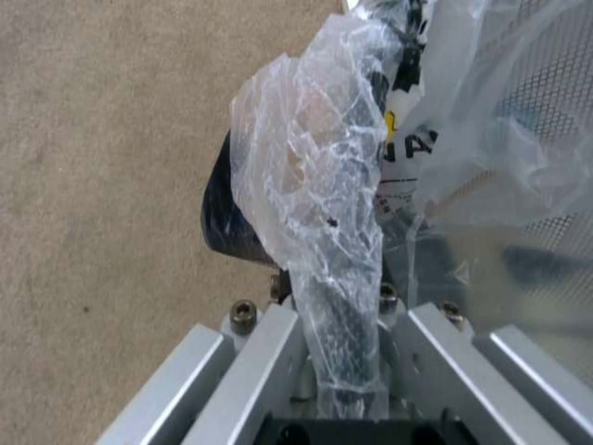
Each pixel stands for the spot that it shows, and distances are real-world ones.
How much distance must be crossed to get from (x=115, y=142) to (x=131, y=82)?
0.083 m

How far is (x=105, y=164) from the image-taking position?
44.5cm

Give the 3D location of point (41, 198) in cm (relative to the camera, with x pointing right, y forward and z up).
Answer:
(-35.8, 41.5, 2.7)

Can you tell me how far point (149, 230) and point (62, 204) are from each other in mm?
119

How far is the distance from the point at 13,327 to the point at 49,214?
0.375 feet

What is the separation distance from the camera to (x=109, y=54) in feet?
1.595

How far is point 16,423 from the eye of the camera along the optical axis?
0.355 m

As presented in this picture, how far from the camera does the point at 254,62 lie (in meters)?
0.516

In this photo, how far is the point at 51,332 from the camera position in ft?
1.240

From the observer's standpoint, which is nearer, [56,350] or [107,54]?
[56,350]

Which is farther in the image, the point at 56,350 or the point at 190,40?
the point at 190,40

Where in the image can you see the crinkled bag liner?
(321, 204)

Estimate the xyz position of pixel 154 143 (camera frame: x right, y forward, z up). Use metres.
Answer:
(-0.223, 0.467, 0.095)

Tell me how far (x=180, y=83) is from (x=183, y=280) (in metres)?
0.243

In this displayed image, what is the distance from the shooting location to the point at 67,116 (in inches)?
17.95

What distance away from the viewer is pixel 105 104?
0.468 meters

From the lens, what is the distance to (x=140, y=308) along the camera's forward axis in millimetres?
410

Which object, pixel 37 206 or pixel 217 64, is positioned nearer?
pixel 37 206
